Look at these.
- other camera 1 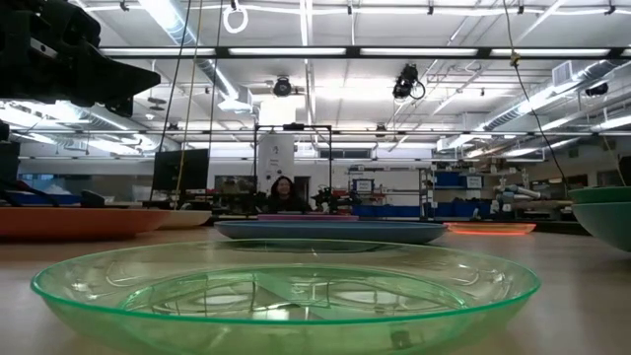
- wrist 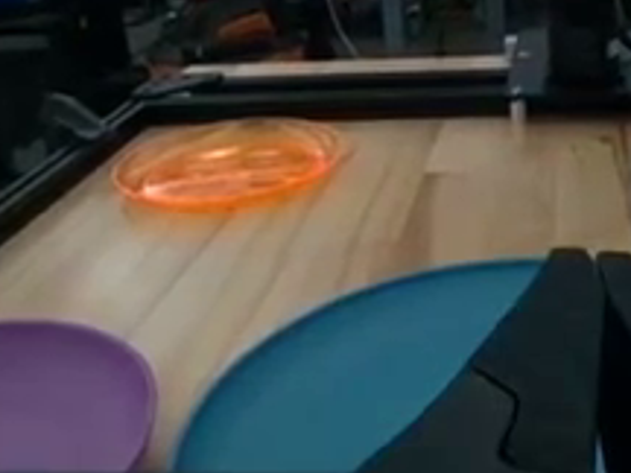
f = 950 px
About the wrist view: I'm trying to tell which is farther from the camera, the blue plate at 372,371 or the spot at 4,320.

The spot at 4,320.

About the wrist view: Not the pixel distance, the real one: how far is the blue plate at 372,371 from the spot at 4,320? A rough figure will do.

About 8 inches.

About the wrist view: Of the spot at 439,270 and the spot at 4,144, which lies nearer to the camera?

The spot at 439,270.

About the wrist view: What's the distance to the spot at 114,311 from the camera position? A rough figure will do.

About 21 inches.

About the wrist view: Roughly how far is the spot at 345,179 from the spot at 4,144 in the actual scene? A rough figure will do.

About 95 inches.

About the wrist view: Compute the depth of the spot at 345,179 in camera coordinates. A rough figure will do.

About 26 inches.

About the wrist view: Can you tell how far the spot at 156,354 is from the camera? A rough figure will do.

About 19 inches.

